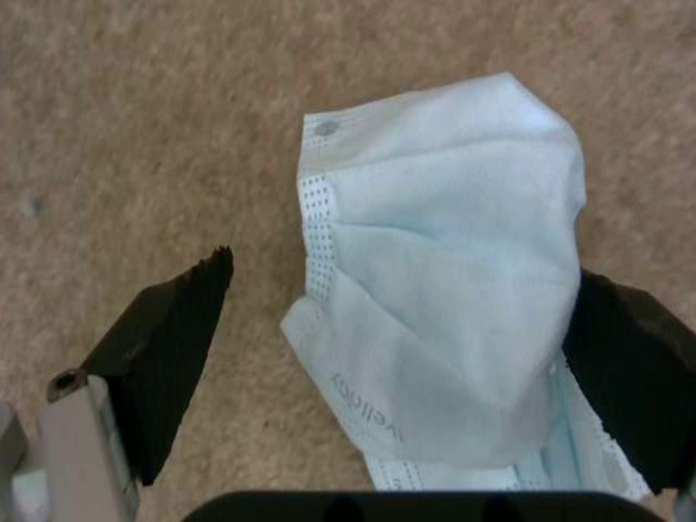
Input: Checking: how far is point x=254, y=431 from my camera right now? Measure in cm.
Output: 13.6
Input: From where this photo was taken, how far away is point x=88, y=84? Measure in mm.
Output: 140
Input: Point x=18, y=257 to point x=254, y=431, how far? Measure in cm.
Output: 11.5
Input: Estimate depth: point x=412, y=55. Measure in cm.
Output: 12.1
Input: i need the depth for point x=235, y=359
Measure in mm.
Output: 136
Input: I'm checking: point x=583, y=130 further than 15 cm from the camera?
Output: No.
